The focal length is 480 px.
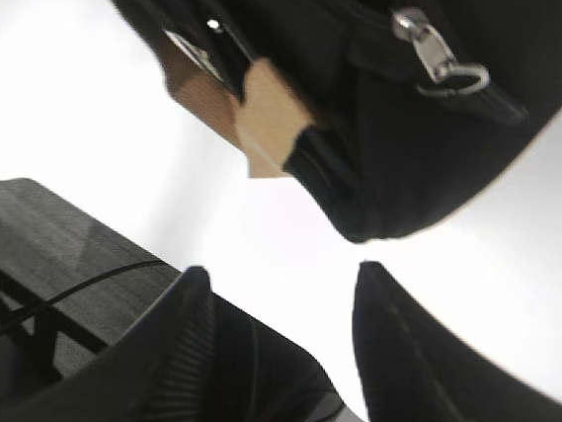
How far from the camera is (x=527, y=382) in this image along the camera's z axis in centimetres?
30.3

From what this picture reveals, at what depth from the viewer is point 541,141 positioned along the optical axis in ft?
0.928

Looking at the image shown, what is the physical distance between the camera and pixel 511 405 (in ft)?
0.217

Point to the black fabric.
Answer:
[395,141]

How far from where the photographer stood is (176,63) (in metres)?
0.305

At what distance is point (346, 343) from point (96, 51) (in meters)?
0.338

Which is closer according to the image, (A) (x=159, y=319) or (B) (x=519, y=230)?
(A) (x=159, y=319)

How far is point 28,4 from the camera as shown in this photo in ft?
1.583

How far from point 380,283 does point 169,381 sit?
0.160 ft

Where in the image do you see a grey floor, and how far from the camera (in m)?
[38,239], 1.624 m

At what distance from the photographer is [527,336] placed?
0.982 feet

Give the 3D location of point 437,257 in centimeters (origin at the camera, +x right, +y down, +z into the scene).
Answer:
(10.3, 3.1, 32.0)

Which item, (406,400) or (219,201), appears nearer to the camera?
(406,400)

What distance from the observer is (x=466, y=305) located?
0.315 metres

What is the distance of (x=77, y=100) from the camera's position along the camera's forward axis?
1.529 ft

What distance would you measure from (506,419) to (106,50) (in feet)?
1.496

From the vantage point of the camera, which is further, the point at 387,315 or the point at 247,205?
the point at 247,205

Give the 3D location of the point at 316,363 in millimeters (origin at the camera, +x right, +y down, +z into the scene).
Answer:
(28, 118, 380)

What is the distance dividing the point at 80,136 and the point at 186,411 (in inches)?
16.78
